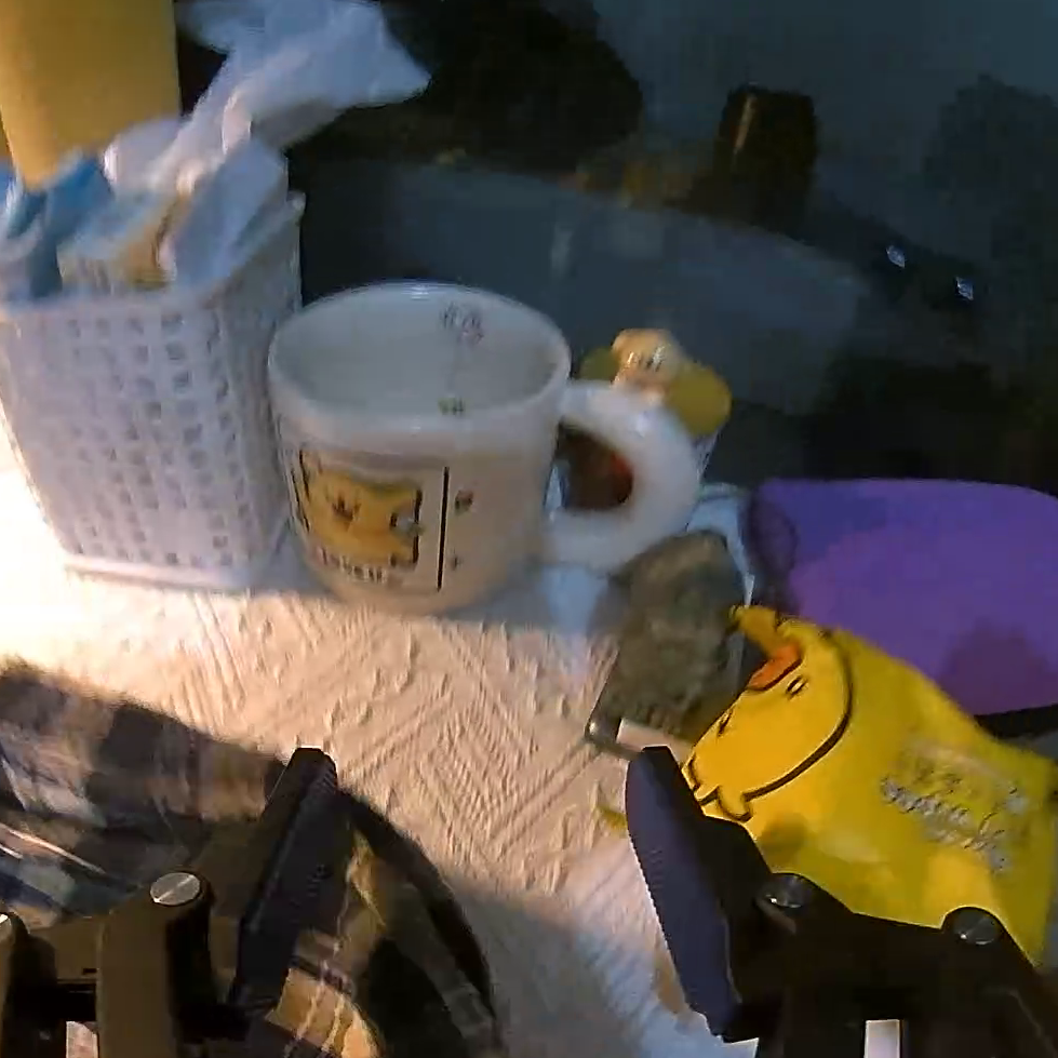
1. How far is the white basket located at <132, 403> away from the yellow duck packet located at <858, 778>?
216 mm.
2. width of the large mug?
113 mm.
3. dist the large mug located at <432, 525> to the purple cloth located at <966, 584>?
221 mm.
